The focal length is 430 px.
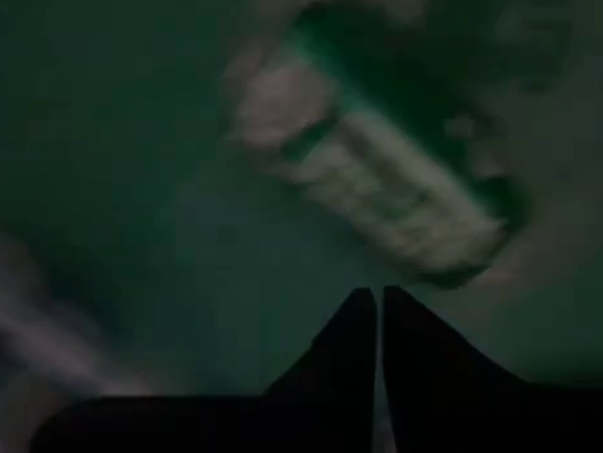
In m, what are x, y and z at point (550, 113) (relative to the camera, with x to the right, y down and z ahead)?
(0.108, -0.049, 0.181)

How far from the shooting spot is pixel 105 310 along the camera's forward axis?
0.325 metres

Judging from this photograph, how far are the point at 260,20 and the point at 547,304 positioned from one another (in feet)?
0.671

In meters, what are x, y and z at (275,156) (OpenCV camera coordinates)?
(-0.014, -0.037, 0.227)

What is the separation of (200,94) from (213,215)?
0.228 feet

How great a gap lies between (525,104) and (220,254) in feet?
0.607

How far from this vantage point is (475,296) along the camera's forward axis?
0.233m

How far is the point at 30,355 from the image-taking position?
30.4cm

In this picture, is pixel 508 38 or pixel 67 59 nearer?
pixel 508 38

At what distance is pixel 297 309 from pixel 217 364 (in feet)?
0.296

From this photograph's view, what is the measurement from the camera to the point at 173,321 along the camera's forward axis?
30.9cm

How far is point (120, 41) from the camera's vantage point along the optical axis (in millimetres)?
221

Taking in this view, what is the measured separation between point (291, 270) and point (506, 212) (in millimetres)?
125

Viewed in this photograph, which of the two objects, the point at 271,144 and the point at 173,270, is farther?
the point at 173,270

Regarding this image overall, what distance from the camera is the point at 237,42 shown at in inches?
8.06

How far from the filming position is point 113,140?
25.1 centimetres

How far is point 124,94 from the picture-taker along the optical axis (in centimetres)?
23.5

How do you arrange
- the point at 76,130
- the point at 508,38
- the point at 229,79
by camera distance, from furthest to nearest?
the point at 76,130
the point at 229,79
the point at 508,38

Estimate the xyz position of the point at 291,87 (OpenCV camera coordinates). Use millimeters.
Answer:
(-5, -67, 206)

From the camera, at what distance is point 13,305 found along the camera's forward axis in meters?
0.309

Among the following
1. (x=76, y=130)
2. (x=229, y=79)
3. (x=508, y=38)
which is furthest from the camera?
(x=76, y=130)

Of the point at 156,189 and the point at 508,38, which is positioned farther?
the point at 156,189

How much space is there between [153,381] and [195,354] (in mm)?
61
